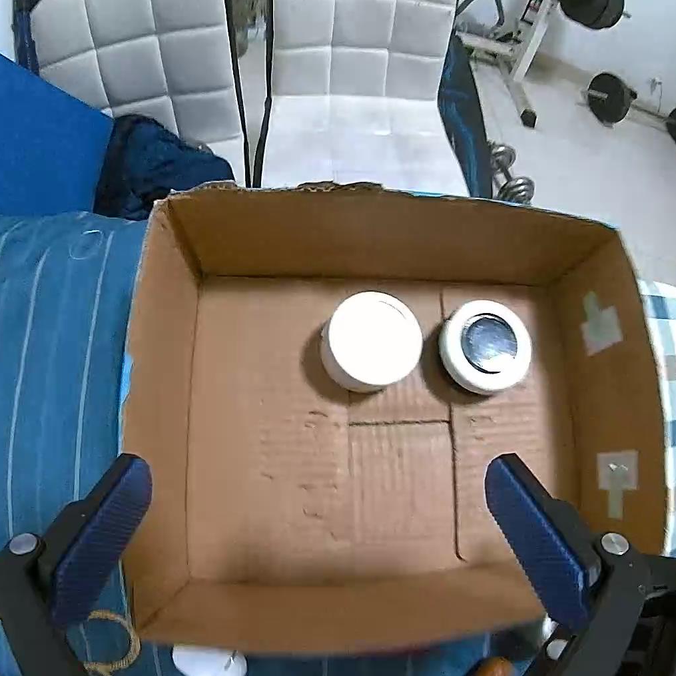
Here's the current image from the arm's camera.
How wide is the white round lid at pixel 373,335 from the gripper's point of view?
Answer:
Approximately 69mm
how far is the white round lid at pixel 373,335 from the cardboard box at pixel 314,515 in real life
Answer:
Approximately 140mm
